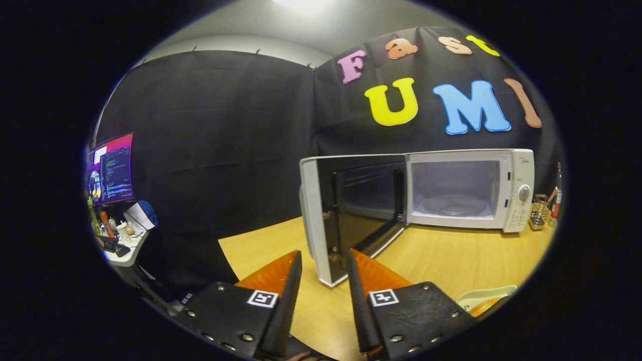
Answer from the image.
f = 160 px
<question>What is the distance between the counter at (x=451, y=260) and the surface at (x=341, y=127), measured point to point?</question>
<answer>95.4 cm</answer>
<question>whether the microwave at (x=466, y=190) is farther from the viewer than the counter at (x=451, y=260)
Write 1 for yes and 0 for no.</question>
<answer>1</answer>
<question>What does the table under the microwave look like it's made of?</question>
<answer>It looks like it's made of light-coloured wood or a wood-look laminate.</answer>
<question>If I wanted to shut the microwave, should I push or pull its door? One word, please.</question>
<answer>Push</answer>
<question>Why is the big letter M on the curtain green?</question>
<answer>It isn't green; it's blue.</answer>
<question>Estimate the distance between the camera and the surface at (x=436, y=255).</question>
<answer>26.7 cm</answer>
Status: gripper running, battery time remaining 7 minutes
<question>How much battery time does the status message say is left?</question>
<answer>7 minutes</answer>
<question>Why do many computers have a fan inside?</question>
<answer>The fan moves air over hot parts such as the processor to keep them from overheating.</answer>
